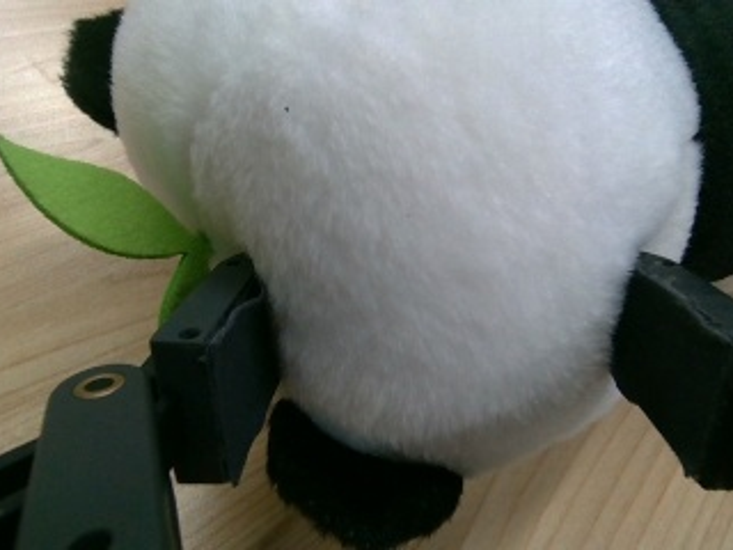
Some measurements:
In terms of distance to the camera, which is greater: point (145, 296) or point (427, 97)?
Answer: Point (145, 296)
In terms of distance to the camera, which is greater: the green felt leaf seen at (88, 207) or point (232, 342)?
Answer: The green felt leaf seen at (88, 207)
What depth would a depth sensor at the camera report for point (649, 186)?
Answer: 8 centimetres
